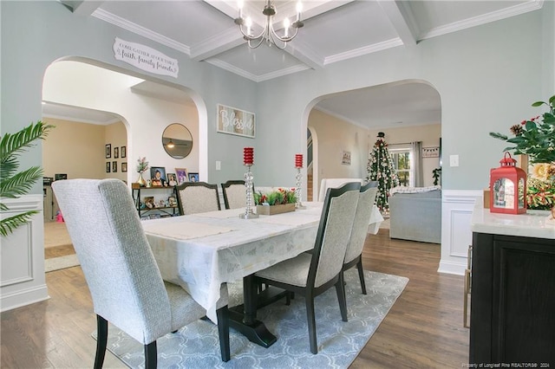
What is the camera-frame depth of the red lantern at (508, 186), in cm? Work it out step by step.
Edge pixels: (508, 152), (508, 213)
Physical size across the view ≈ 26.5 cm
Size in the image = 213 − 152 = 61 px
Focal length ≈ 290 px
Depth = focal length × physical size ÷ size in the image = 290 × 26.5 ÷ 61 = 126.0 cm
